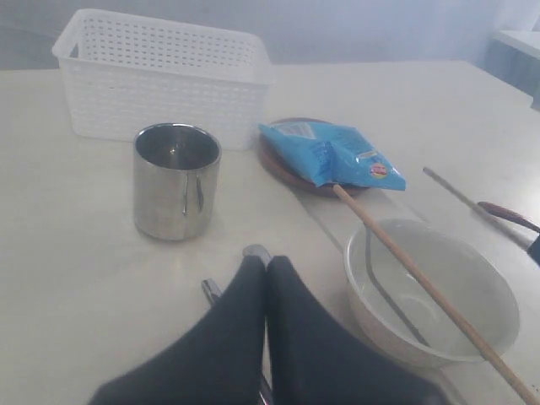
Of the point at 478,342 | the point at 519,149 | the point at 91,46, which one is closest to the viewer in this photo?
the point at 478,342

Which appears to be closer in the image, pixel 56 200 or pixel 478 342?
pixel 478 342

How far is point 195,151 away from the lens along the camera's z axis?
359 millimetres

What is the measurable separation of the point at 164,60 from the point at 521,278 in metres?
0.496

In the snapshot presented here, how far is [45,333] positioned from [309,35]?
0.761 meters

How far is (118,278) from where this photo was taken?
0.320m

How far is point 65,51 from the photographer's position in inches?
16.48

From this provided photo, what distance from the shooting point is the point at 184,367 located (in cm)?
6.1

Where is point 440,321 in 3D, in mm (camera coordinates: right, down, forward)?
(138, 111, 338)

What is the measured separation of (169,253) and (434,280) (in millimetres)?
225

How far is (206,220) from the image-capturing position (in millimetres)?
363

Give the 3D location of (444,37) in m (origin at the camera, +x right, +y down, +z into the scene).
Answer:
(0.443, -0.370, 1.058)

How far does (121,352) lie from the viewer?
275 millimetres

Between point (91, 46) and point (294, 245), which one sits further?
point (91, 46)

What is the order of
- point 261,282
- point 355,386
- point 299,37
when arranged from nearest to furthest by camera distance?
1. point 355,386
2. point 261,282
3. point 299,37

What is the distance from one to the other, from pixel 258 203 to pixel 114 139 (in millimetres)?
181

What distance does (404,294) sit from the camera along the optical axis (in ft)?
1.167

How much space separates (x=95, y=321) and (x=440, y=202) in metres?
0.391

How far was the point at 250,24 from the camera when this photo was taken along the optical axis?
80.1 centimetres

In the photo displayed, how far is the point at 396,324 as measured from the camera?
331mm

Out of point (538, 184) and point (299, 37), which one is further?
point (299, 37)

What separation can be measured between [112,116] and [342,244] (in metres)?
0.275

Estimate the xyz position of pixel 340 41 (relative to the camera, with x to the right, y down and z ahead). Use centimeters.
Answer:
(15.8, -31.4, 91.8)
